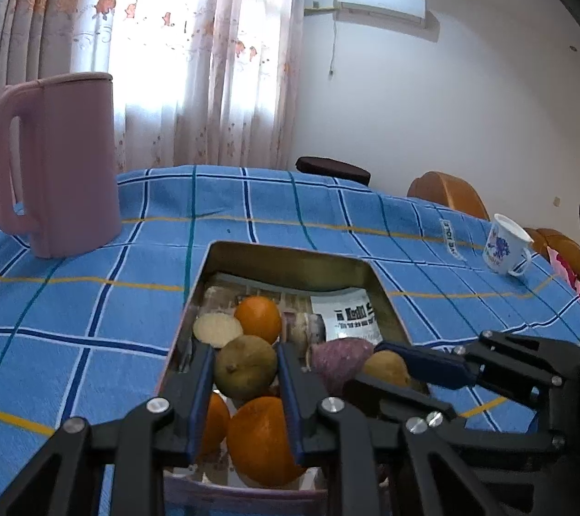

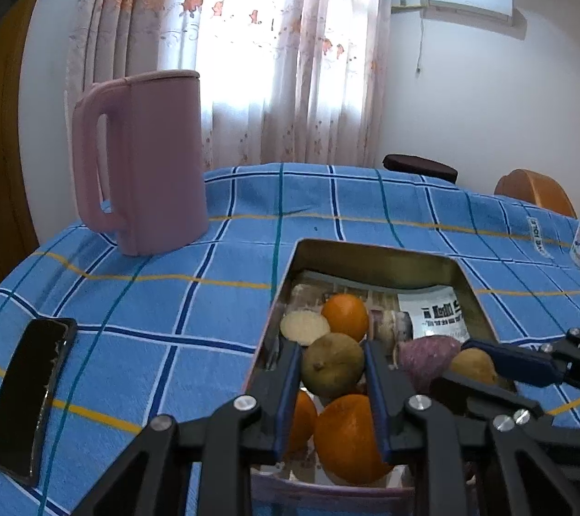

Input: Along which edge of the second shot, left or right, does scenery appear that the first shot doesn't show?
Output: Left.
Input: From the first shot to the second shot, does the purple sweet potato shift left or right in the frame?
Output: Right.
